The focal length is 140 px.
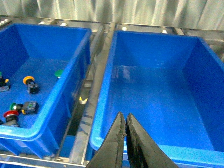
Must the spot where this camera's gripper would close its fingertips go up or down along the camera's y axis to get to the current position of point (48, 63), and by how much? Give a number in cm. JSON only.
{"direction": "up", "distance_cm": 13.1}

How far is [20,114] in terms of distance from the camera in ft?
1.47

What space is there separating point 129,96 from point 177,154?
0.34 meters

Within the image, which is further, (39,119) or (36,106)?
(36,106)

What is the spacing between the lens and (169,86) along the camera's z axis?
596mm

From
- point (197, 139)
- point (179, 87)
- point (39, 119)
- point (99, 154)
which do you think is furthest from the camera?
point (179, 87)

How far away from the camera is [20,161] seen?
1.150 feet

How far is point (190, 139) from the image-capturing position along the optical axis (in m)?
0.42

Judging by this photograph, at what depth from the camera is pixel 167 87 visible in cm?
59.0

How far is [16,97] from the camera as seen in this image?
0.50m

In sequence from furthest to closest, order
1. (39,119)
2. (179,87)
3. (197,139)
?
1. (179,87)
2. (197,139)
3. (39,119)

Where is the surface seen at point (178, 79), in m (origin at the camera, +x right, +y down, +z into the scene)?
(0.305, -0.029, 0.631)

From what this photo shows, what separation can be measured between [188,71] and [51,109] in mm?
579

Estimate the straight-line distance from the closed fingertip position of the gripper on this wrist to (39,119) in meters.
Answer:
0.23

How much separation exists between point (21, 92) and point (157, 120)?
50.7 centimetres

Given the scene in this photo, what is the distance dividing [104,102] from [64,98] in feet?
0.42

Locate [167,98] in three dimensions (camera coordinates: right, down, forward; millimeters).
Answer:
(218, 48, 547)

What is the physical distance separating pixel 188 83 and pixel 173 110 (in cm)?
17.6

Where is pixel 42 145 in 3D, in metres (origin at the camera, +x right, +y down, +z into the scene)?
(-0.149, 0.128, 0.299)

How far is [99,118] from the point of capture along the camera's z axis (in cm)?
28.4

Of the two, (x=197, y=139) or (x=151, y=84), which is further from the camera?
(x=151, y=84)

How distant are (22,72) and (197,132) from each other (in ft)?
2.41

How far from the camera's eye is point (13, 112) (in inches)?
16.98

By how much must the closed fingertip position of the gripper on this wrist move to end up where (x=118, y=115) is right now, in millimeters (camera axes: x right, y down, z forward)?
(-5, -2, -11)

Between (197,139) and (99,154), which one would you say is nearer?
(99,154)

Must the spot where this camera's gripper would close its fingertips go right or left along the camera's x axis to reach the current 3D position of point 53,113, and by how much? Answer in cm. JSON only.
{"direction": "left", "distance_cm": 14.2}

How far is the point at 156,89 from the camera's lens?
58.2cm
